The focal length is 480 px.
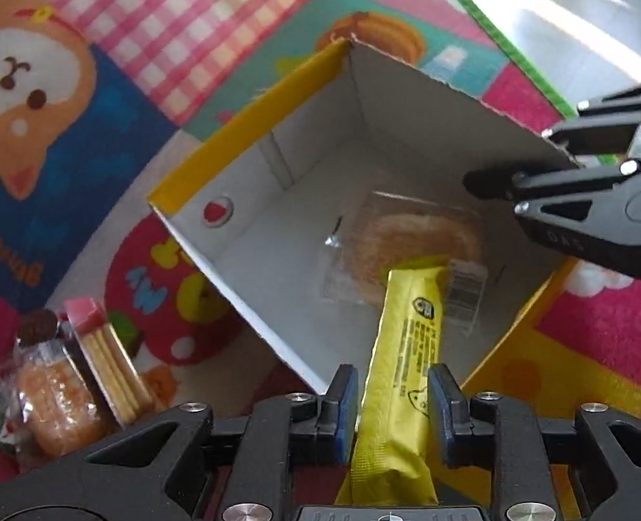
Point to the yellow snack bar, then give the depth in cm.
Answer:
(406, 350), 17.2 cm

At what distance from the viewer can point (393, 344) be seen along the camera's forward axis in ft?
0.570

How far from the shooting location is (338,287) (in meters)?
0.264

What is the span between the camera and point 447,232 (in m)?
0.243

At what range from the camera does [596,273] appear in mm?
252

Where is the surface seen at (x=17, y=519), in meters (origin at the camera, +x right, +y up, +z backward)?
(-0.048, -0.038, -0.055)

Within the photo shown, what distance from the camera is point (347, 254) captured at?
267 millimetres

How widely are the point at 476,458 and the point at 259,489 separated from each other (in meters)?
0.051

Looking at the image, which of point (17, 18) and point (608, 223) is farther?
point (17, 18)

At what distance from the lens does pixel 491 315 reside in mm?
246

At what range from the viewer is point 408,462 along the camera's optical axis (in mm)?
136

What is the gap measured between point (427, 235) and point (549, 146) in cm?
7.8

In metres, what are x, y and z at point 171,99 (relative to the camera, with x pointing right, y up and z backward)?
(-0.125, 0.129, -0.366)

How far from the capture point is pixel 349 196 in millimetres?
315

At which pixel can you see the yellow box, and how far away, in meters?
(206, 169), 0.271 meters

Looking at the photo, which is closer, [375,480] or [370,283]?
[375,480]

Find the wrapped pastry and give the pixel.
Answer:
[412, 240]

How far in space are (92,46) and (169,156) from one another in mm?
114

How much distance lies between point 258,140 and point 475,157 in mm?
129

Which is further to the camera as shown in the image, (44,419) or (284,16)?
(284,16)
